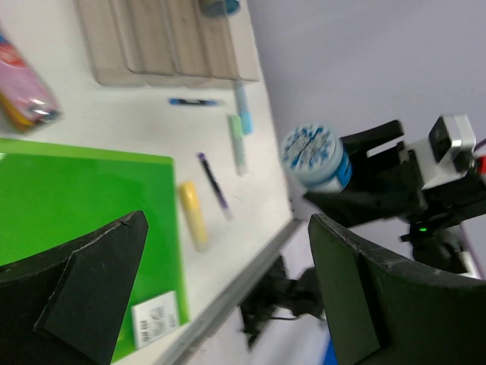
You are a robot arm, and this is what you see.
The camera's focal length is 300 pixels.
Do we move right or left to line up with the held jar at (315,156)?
Right.
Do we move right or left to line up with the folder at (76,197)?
Left.
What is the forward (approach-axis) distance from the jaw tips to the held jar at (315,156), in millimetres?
126 mm.
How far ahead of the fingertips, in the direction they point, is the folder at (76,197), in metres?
0.115 m.
